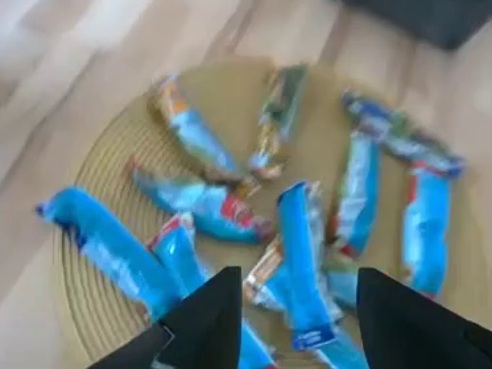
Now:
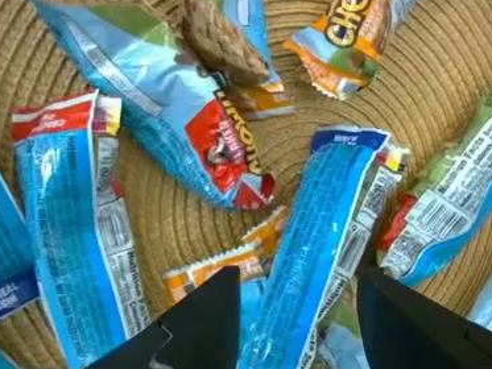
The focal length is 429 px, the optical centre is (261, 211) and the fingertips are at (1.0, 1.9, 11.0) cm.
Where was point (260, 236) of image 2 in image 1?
[275, 246]
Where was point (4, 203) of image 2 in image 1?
[160, 270]
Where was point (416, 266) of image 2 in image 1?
[356, 230]
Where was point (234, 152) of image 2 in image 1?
[245, 209]
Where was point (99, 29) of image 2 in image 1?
[171, 187]
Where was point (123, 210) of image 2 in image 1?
[208, 258]
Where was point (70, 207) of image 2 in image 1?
[185, 261]
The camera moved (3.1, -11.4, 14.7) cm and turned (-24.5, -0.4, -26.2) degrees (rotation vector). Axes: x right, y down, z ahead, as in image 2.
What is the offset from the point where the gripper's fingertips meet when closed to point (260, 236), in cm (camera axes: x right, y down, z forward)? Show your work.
In image 1: (275, 246)
Lens distortion: small
Corrected for the turn = (275, 246) rotated by (24.5, 0.4, 26.2) degrees = (304, 67)
Disparity in y = 67 - 236 = -169 px
Pixels from centre = 67 - 211 = -144 px
Depth = (focal length * move down - pixels from centre * move ahead) / disparity = (429 * (-11.4) - (-144) * 14.7) / (-169) = (-4890.6 - (-2116.8)) / (-169) = -2773.8 / (-169) = 16.4 cm
Right of the camera = (x - centre x) * depth / focal length = (260 - 261) * 16.4 / 429 = 0.0 cm
Down from the camera = (y - centre y) * depth / focal length = (236 - 211) * 16.4 / 429 = 1.0 cm
From the fingertips = (right, down, depth) - fingertips = (0.0, 1.0, 16.4) - (1.0, 1.9, 11.0) = (-1.0, -0.9, 5.4) cm
Between the fingers? no
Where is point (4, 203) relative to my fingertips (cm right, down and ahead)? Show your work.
In image 1: (160, 270)
Lens distortion: small
Corrected for the turn = (160, 270) rotated by (24.5, 0.4, 26.2) degrees = (184, 35)
Disparity in x = 184 - 4 = 180 px
Pixels from centre = 184 - 261 = -77 px
Depth = (focal length * move right - pixels from centre * move ahead) / disparity = (429 * 3.1 - (-77) * 14.7) / 180 = (1329.9 - (-1131.9)) / 180 = 2461.8 / 180 = 13.7 cm
Right of the camera = (x - centre x) * depth / focal length = (4 - 261) * 13.7 / 429 = -8.2 cm
Down from the camera = (y - centre y) * depth / focal length = (203 - 211) * 13.7 / 429 = -0.3 cm
From the fingertips = (right, down, depth) - fingertips = (-8.2, -0.3, 13.7) - (1.0, 1.9, 11.0) = (-9.2, -2.2, 2.7) cm
Between the fingers? no
